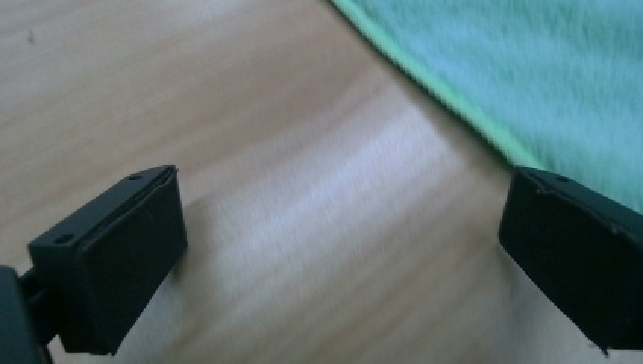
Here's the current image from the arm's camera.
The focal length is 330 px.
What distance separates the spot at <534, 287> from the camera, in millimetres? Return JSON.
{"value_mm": 96}
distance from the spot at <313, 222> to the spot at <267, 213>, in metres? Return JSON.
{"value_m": 0.014}
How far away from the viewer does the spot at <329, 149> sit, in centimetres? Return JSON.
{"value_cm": 11.0}
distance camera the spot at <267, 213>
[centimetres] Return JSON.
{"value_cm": 10.2}
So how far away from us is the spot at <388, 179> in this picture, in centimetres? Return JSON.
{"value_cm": 10.7}
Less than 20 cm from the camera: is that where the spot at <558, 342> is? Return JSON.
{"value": true}
